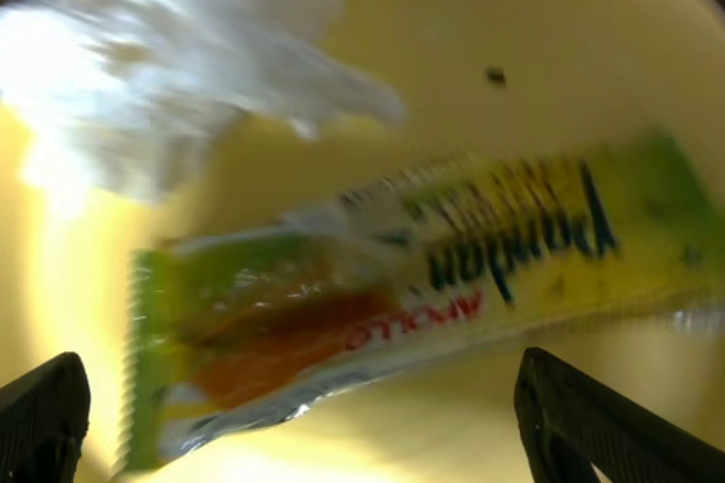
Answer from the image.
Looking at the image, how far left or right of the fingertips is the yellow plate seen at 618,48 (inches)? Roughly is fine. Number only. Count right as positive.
+3
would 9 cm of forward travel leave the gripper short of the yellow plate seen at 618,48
Nope.
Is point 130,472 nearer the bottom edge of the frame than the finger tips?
Yep.
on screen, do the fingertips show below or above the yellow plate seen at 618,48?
Below.
